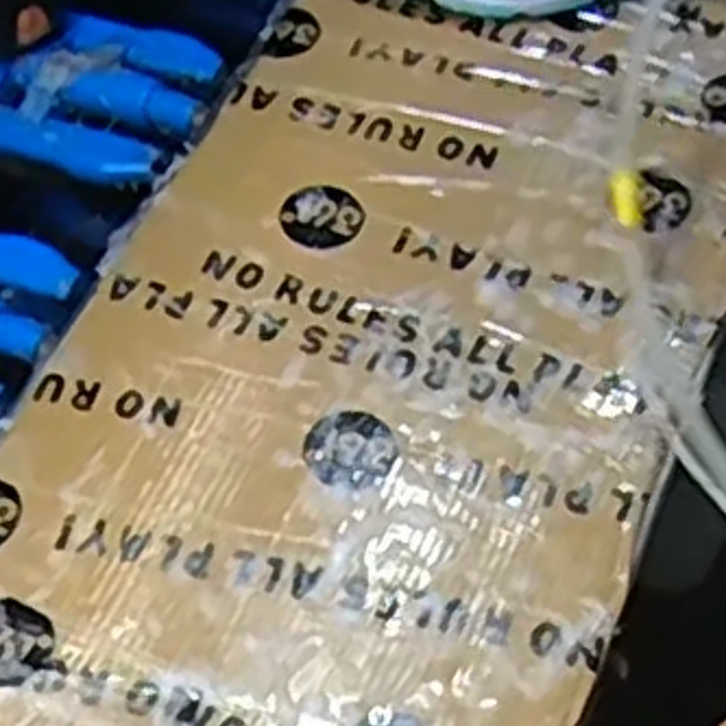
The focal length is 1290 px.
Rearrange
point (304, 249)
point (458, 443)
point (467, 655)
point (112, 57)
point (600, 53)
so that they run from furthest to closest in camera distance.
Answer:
point (112, 57) → point (600, 53) → point (304, 249) → point (458, 443) → point (467, 655)

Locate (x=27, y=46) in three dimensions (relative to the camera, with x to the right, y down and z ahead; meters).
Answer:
(-0.162, -0.151, 0.647)

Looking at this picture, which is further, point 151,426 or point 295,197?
point 295,197

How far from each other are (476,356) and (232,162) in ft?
0.466

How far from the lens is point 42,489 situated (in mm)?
468

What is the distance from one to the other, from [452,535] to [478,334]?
8.9 cm

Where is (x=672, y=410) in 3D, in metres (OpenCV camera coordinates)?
(0.116, 0.018, 0.481)

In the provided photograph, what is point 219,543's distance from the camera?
0.453 m

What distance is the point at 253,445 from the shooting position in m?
0.477

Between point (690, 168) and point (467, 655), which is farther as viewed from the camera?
point (690, 168)

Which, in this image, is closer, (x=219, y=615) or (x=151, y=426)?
(x=219, y=615)

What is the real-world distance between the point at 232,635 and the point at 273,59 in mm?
272

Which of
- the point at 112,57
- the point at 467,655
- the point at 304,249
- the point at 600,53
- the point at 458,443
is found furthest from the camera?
the point at 112,57

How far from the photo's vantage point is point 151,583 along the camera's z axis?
445 millimetres

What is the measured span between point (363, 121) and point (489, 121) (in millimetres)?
55

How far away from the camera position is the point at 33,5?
24.80 inches

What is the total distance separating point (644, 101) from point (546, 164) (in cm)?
5.8

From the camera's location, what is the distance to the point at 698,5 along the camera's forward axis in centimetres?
60.9

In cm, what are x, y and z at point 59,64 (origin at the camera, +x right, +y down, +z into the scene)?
(-14.6, -14.2, 64.4)

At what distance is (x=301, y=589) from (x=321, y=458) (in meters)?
0.053

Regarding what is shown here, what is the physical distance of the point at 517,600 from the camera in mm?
437

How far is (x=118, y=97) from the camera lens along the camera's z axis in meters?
0.633

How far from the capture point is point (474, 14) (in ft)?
1.961
